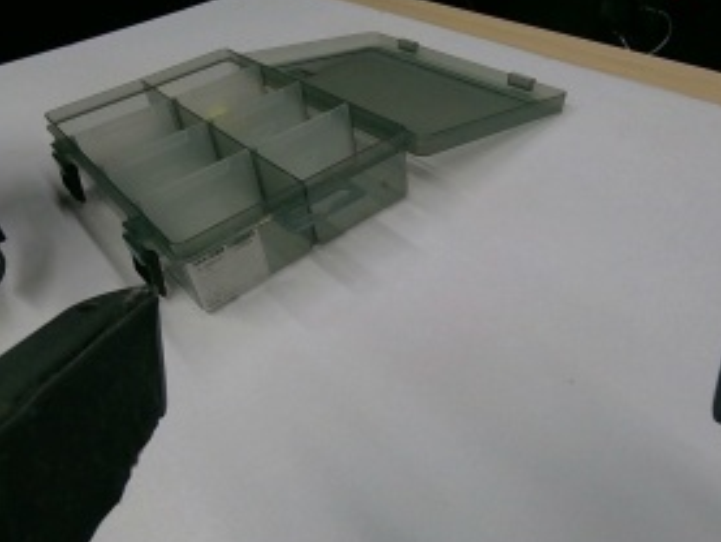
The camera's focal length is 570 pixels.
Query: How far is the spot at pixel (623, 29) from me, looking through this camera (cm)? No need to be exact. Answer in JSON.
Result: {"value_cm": 141}
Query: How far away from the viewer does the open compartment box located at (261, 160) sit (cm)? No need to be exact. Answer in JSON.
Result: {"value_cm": 28}
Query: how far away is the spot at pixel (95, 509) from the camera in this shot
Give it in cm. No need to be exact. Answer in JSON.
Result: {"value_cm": 7}
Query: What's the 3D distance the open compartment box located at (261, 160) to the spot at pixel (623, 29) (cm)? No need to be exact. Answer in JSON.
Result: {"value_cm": 146}
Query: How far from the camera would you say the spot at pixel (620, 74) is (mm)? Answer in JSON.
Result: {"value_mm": 416}
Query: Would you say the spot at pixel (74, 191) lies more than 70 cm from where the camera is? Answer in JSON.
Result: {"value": false}
